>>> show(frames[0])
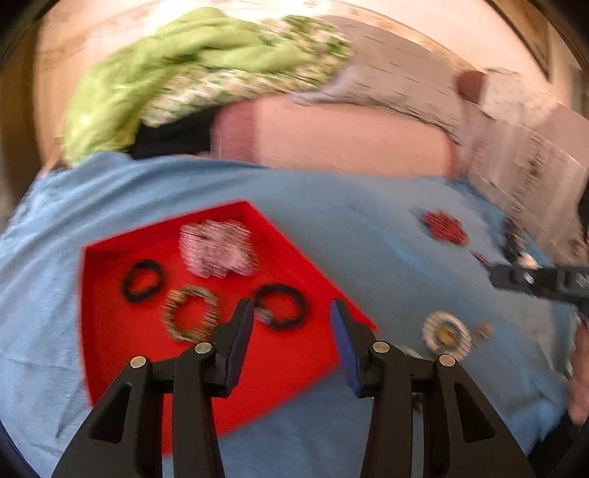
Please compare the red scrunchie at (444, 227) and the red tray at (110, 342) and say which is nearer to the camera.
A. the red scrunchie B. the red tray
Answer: B.
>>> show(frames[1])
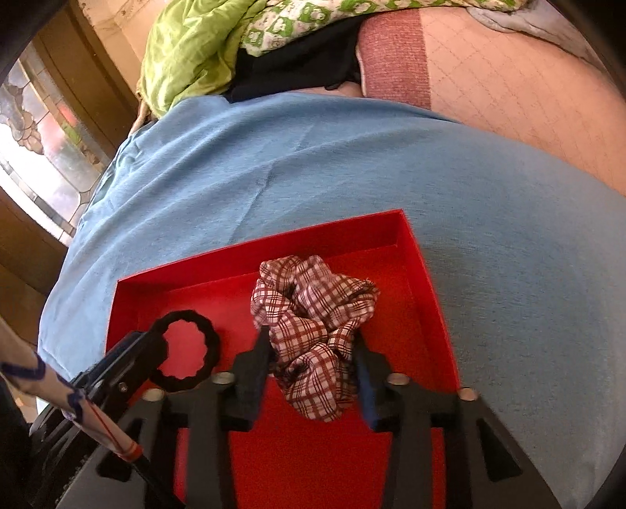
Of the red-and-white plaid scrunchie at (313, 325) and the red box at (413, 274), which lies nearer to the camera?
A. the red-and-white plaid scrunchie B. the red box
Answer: A.
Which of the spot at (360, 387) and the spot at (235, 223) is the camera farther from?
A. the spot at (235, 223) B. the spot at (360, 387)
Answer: A.
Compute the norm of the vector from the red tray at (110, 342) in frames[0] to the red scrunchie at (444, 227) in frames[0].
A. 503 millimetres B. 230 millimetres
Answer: A.
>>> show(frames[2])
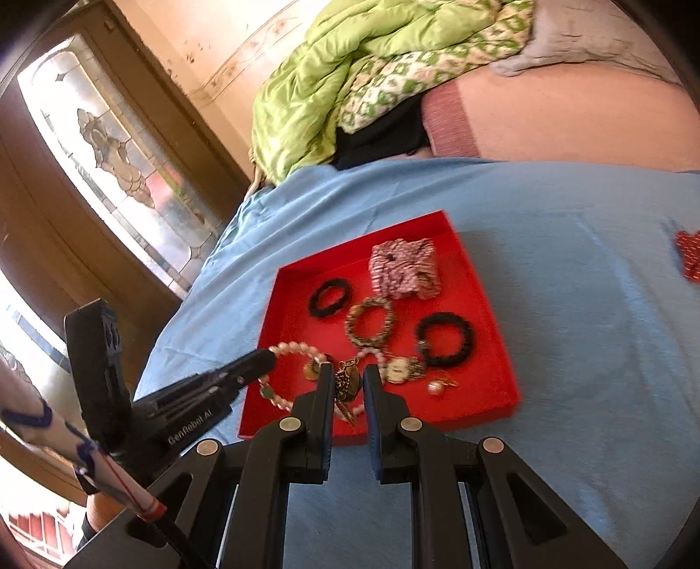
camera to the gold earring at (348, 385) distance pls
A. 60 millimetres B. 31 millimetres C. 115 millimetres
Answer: C.
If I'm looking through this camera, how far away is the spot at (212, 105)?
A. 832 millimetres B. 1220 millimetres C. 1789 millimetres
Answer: A.
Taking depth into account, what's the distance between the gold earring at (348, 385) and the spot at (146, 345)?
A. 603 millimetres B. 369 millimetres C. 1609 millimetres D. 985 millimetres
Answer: D.
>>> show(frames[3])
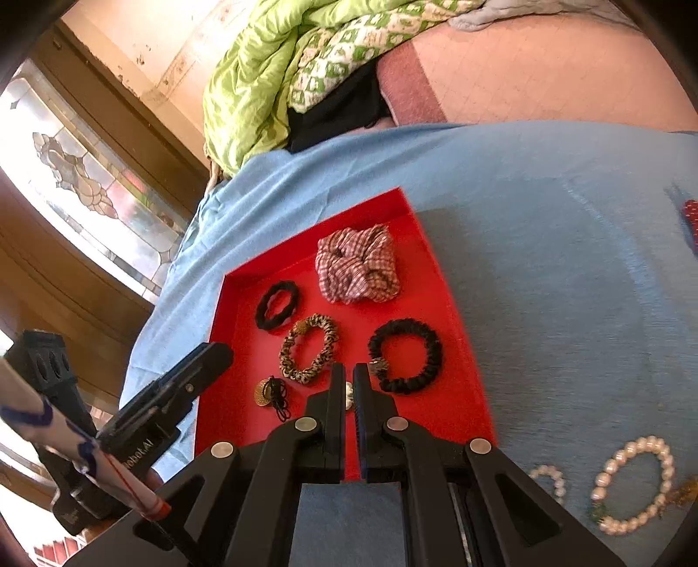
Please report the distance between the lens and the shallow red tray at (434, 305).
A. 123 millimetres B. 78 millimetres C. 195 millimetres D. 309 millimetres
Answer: C.
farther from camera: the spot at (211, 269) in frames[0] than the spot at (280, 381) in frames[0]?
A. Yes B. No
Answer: A.
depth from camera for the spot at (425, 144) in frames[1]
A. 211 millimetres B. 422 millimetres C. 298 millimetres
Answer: A.
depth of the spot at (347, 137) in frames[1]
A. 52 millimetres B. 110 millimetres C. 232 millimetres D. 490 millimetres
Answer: C.
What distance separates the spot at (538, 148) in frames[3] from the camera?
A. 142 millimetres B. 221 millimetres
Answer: B.
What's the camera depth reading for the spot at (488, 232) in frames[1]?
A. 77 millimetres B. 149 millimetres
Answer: B.
